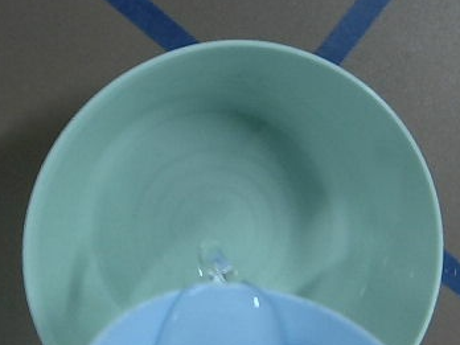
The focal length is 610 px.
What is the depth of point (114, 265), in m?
0.208
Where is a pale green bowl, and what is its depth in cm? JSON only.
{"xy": [246, 147], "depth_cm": 21.0}
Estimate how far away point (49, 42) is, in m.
0.211
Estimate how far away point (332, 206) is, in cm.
20.9
